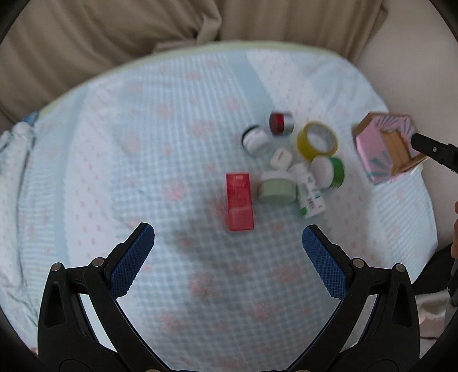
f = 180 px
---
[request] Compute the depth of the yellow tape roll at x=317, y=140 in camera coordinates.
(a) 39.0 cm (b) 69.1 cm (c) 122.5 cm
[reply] (a)
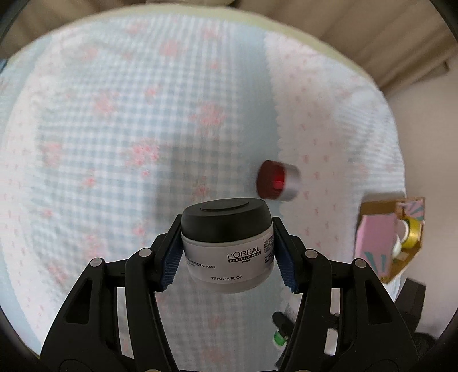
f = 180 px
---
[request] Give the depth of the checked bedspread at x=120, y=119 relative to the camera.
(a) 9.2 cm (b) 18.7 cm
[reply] (b)
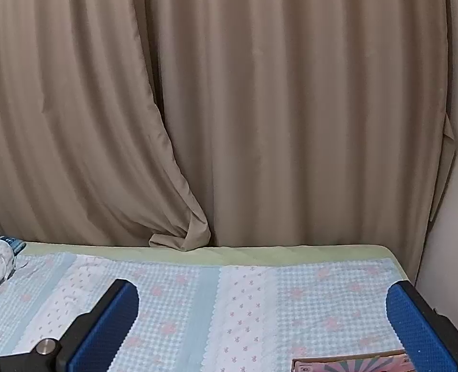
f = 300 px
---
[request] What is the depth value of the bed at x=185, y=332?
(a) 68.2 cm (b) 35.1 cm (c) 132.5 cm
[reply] (a)
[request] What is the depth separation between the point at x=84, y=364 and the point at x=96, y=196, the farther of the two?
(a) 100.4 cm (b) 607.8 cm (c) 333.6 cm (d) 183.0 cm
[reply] (a)
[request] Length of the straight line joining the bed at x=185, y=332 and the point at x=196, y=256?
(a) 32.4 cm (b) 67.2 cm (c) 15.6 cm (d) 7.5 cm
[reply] (a)
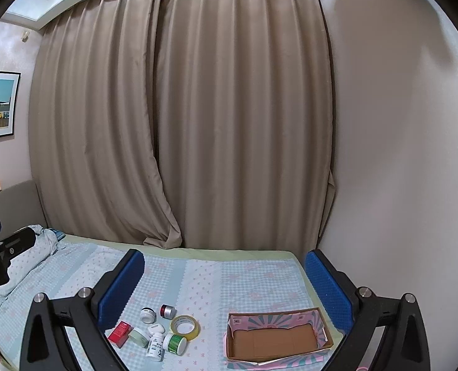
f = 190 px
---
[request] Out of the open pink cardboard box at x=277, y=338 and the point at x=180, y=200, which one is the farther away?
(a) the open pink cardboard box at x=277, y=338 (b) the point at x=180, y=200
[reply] (b)
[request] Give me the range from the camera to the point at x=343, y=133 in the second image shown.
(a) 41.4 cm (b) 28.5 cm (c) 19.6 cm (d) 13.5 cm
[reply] (b)
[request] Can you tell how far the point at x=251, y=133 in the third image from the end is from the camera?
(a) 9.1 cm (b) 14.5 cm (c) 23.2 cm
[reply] (c)
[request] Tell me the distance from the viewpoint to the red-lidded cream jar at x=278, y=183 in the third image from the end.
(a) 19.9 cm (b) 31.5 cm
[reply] (a)
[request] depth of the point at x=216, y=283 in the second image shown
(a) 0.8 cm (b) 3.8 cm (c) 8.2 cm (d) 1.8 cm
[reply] (c)
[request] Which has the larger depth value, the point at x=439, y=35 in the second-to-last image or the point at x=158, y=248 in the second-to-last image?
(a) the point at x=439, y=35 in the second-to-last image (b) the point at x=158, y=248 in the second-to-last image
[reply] (b)
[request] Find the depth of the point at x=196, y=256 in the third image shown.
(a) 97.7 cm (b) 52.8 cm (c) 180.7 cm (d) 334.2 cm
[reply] (a)
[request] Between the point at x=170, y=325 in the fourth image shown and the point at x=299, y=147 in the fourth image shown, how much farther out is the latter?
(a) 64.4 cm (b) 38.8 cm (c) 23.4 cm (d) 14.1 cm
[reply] (b)
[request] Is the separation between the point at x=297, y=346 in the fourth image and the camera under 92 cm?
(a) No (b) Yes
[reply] (b)
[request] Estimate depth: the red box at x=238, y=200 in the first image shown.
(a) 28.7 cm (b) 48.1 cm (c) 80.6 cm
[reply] (a)
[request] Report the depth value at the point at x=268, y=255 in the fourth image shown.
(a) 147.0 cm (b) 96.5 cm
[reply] (b)
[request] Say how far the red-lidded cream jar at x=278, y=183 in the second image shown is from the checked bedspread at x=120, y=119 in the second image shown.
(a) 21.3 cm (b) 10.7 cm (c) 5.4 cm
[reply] (a)
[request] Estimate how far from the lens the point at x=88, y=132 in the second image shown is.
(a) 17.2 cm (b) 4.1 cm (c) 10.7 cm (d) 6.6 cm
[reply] (a)
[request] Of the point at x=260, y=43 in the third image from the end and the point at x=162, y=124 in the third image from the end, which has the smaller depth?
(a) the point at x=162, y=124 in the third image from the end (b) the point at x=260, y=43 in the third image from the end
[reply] (a)
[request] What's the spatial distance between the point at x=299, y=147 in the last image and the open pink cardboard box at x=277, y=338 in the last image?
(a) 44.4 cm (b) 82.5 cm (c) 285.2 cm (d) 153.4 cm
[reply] (b)
